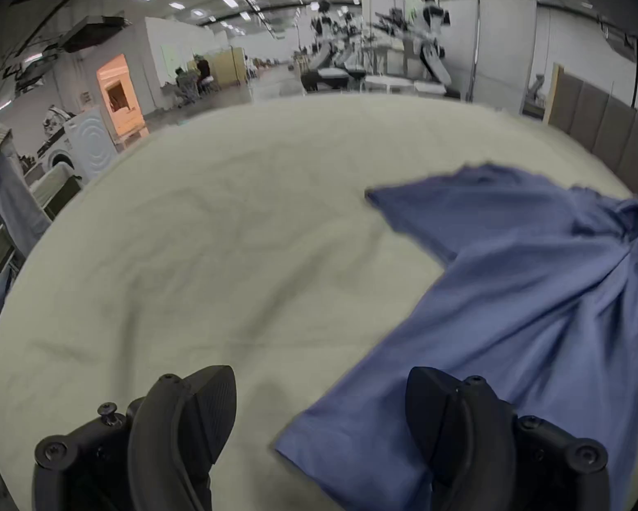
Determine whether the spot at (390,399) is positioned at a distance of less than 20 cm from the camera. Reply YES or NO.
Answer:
YES
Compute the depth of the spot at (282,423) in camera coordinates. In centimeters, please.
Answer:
9.1 cm
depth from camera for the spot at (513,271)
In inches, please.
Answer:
6.3 in
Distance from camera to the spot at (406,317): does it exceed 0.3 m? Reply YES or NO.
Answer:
NO
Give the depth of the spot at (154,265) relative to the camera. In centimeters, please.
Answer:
17.3 cm
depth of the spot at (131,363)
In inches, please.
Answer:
4.4 in
